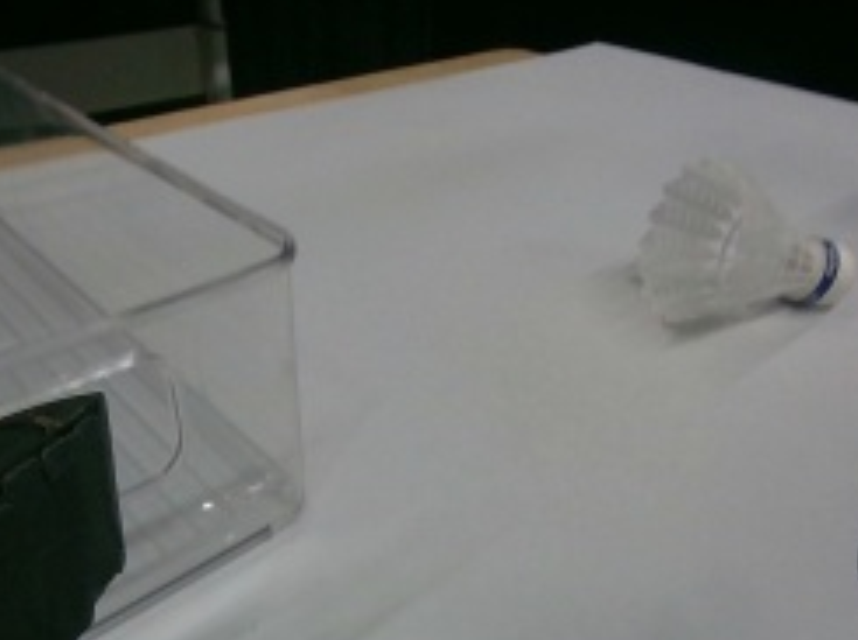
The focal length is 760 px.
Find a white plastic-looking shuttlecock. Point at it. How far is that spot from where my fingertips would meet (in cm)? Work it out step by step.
Where the fingertips would meet: at (485, 449), depth ~ 11.4 cm
White plastic-looking shuttlecock: at (726, 260), depth ~ 27.7 cm
Ahead = object depth - fingertip depth = 27.7 - 11.4 = 16.3 cm
Right of the fingertips ~ 10.2 cm
Down from the fingertips ~ -5.8 cm
Distance = sqrt(ahead**2 + right**2 + down**2) = sqrt(16.3**2 + 10.2**2 + (-5.8)**2) = 20.1 cm
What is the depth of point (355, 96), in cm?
51.9
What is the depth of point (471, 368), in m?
0.266
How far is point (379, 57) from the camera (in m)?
1.620
